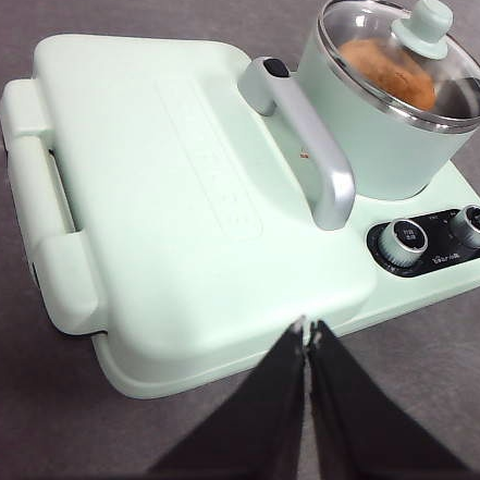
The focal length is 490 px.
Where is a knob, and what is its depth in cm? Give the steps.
Position in the image: (402, 243)
Endpoints: (387, 226), (417, 257)
Apparent size = √((417 − 387)² + (257 − 226)²) = 43 px
Real size ≈ 3.2 cm
Depth = focal length × real size / apparent size = 490 × 3.2 / 43 = 36.5 cm
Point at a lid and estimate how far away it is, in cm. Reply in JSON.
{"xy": [406, 65], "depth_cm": 39.9}
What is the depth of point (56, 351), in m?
0.30
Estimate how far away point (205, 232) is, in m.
0.29
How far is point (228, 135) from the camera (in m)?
0.35
